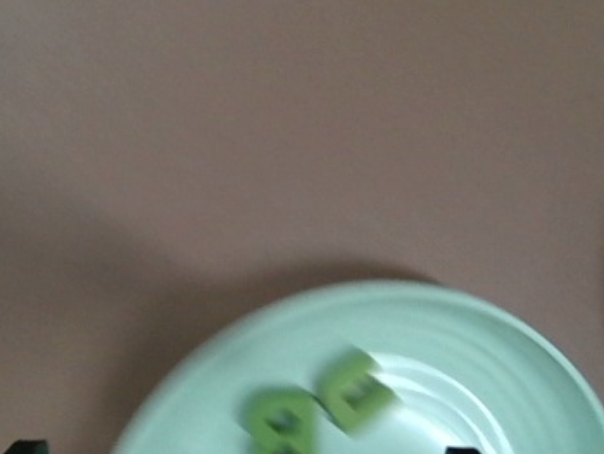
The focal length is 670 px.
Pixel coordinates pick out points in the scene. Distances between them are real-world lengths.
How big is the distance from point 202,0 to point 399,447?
7.08 inches

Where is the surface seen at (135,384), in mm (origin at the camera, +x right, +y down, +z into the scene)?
(-59, 56, 236)

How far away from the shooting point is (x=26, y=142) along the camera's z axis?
0.737 ft

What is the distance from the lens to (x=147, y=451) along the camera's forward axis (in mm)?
217

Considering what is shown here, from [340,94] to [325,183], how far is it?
0.111ft

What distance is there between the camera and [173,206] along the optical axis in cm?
23.6

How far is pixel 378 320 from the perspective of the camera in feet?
0.787

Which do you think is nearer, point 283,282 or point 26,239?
point 26,239

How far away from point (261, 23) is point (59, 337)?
0.433ft

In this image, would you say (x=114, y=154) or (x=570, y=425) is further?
(x=570, y=425)

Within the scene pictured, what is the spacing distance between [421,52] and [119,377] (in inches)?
6.43

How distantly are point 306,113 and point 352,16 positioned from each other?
40mm

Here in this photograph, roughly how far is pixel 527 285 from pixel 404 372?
6.3 cm

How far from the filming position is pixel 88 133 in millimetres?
229

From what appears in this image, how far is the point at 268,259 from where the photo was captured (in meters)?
0.245

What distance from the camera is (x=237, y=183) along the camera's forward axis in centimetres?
24.1

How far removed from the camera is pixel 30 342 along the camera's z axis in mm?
227

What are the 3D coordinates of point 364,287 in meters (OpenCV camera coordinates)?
(0.021, 0.020, 0.227)

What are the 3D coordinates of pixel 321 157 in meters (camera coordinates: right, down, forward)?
(0.007, -0.026, 0.248)

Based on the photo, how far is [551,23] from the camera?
0.267m
